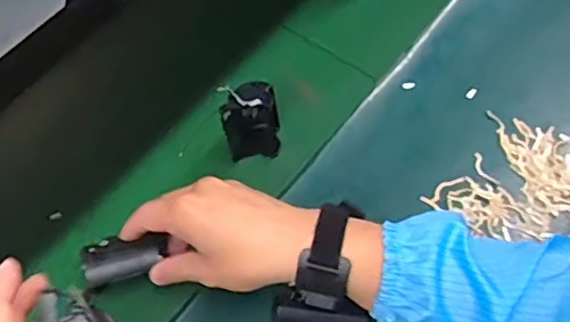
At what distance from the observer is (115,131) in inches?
30.49

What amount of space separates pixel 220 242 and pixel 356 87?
255 mm

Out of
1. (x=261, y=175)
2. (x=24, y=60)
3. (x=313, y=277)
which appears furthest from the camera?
(x=24, y=60)

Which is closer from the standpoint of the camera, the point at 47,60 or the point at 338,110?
the point at 338,110

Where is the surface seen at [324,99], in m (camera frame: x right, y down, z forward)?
(0.039, -0.061, 0.634)

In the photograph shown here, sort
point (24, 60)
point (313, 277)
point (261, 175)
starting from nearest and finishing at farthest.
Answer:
point (313, 277) → point (261, 175) → point (24, 60)

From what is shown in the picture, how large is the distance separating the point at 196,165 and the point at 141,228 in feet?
0.40

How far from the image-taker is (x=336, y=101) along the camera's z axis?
0.63 metres

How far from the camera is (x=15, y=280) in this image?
324 millimetres

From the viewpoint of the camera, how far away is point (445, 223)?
1.447 feet

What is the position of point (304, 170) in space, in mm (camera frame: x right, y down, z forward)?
(18, 9, 605)

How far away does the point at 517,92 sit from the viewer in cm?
61.3

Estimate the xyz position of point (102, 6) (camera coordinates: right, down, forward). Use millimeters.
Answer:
(-204, -173, 724)

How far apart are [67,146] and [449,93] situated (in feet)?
1.45

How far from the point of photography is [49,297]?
0.35 meters

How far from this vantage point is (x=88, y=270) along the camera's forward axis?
513 millimetres

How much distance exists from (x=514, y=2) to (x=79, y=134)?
1.655ft

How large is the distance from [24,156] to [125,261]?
300 mm

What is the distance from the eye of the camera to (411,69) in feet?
2.03

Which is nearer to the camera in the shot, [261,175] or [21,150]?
[261,175]

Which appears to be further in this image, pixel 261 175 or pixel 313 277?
pixel 261 175

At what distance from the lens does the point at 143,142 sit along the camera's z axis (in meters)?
0.79

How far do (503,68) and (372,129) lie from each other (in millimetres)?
143
